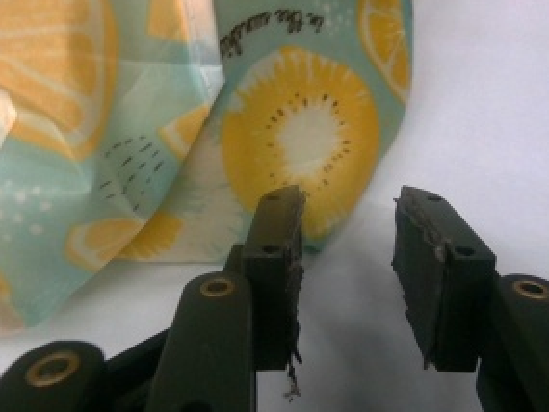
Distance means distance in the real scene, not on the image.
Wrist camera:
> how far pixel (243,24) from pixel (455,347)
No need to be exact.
8 centimeters
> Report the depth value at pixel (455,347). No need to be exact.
7 centimeters
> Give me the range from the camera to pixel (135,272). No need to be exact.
12 centimeters
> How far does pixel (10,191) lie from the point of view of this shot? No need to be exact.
8 centimeters
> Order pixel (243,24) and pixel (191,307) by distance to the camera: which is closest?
Pixel (191,307)
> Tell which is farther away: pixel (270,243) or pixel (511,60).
Pixel (511,60)
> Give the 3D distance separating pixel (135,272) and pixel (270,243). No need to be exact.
6 centimeters
